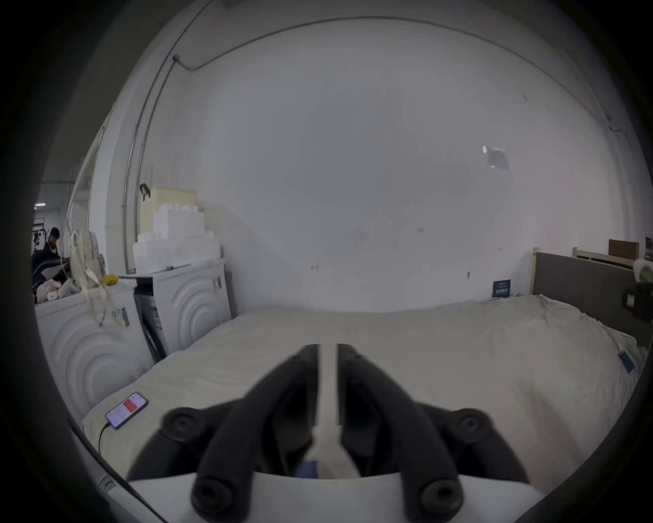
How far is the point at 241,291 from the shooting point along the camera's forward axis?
1295 millimetres

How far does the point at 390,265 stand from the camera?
3.576 feet

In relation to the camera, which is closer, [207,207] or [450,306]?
[450,306]

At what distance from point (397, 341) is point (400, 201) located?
0.76m

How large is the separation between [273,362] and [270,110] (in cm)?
154.3

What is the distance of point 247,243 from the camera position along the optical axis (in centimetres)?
123.8

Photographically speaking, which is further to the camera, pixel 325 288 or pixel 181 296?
pixel 325 288

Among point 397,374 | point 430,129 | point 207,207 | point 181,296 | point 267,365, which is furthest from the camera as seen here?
point 207,207

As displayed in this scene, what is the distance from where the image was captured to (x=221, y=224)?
125.9cm

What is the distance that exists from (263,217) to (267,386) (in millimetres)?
1245

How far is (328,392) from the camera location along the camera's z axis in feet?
1.52

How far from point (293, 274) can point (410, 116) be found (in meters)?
1.29

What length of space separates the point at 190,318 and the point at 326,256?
0.85 metres

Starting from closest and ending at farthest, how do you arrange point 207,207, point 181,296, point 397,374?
point 397,374, point 181,296, point 207,207

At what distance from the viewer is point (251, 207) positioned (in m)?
1.20

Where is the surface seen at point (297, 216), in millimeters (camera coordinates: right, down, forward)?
(-184, -282, 1152)

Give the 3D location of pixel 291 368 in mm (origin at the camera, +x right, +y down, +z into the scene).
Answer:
(-16, 49, 80)

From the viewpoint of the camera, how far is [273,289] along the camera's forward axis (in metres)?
1.24

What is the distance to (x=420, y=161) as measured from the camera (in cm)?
97.6

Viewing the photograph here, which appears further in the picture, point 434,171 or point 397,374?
point 434,171

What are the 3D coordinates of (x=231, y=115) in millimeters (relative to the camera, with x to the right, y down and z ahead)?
(-765, -1172, 1131)

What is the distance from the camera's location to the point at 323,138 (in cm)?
105.3

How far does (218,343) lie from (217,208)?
0.99m
